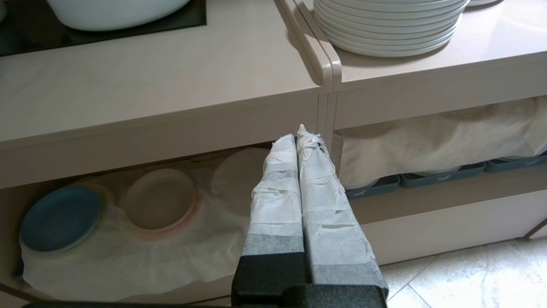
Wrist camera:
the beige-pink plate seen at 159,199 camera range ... 79.9 cm.
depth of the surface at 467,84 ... 46.1 cm.
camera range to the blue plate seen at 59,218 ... 77.8 cm.
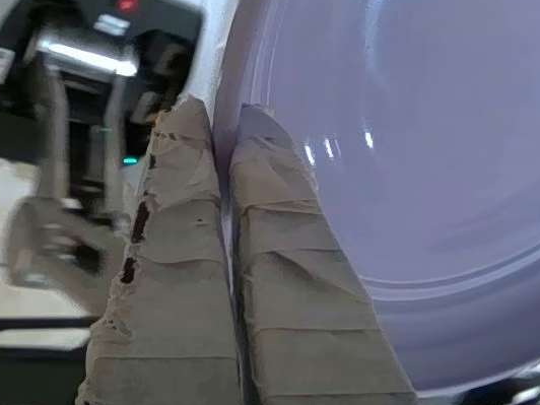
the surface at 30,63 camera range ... 96.6 cm.
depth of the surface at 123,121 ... 103.6 cm.
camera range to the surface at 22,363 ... 38.0 cm.
